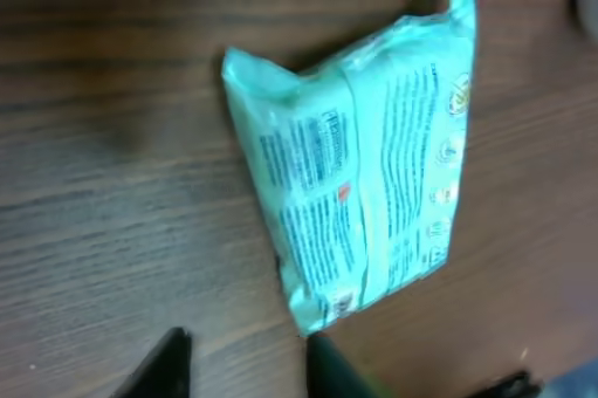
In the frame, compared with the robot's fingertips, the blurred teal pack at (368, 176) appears higher.
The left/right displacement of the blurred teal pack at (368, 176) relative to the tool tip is 35 millimeters to the right.
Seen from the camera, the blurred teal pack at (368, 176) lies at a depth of 122 millimeters.
